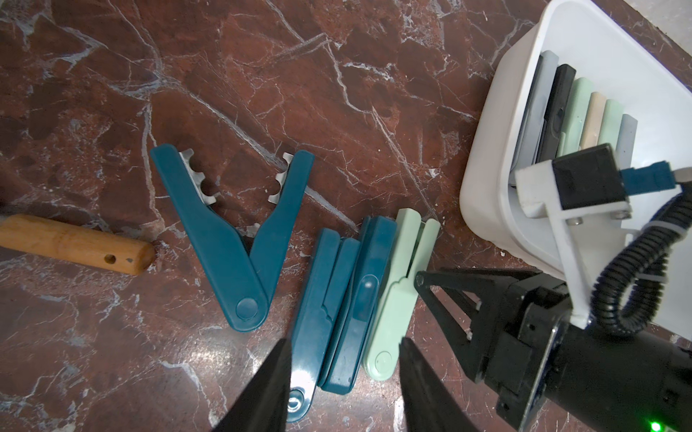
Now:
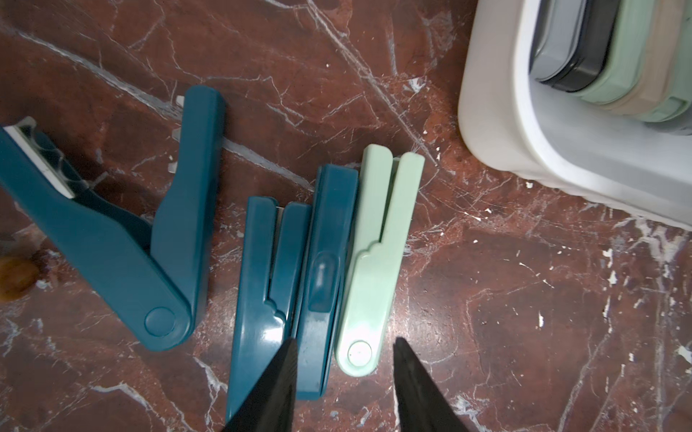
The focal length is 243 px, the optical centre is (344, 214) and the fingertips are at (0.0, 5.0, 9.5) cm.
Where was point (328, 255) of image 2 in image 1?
[373, 278]
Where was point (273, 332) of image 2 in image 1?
[323, 332]
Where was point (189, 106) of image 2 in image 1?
[295, 162]
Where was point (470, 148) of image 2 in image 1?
[466, 221]
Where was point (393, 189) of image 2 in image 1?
[419, 242]
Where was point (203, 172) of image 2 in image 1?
[297, 207]
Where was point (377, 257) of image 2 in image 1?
[403, 289]
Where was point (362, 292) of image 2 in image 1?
[390, 313]
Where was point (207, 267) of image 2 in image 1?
[279, 275]
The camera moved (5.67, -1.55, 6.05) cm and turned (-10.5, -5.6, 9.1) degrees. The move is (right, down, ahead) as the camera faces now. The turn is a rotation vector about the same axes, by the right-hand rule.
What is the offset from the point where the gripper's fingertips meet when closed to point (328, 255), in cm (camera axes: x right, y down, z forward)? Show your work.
Same point in image 1: (373, 278)
Lens distortion: small
With the camera's turn undone = (373, 278) rotated by (10.5, 5.6, -9.1) degrees = (402, 226)
Shift in x = 402 - 328 = 74 px
Pixels from centre = 402 - 344 = 58 px
Depth = (focal length × move right - pixels from centre × move ahead) / shift = (243 × 5.67 - 58 × 6.05) / 74 = (1377.81 - 350.9) / 74 = 1026.91 / 74 = 13.9 cm
Right of the camera = (x - centre x) × depth / focal length = (328 - 344) × 13.9 / 243 = -0.9 cm
Down from the camera = (y - centre y) × depth / focal length = (255 - 214) × 13.9 / 243 = 2.3 cm
Offset = (right, down, depth) - fingertips = (-0.9, 2.3, 13.9) - (0.0, 5.0, 9.5) = (-0.9, -2.7, 4.4) cm
If I closed now, would that point be between the fingertips? no
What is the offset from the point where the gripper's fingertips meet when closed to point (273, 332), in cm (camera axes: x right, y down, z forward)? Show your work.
Same point in image 1: (323, 332)
Lens distortion: small
With the camera's turn undone = (323, 332) rotated by (10.5, 5.6, -9.1) degrees = (362, 281)
Shift in x = 362 - 273 = 89 px
Pixels from centre = 362 - 344 = 18 px
Depth = (focal length × move right - pixels from centre × move ahead) / shift = (243 × 5.67 - 18 × 6.05) / 89 = (1377.81 - 108.9) / 89 = 1268.91 / 89 = 14.3 cm
Right of the camera ≈ -4.2 cm
Down from the camera ≈ 6.5 cm
Offset = (right, down, depth) - fingertips = (-4.2, 6.5, 14.3) - (0.0, 5.0, 9.5) = (-4.2, 1.5, 4.8) cm
If I closed now, would that point be between the fingertips? no
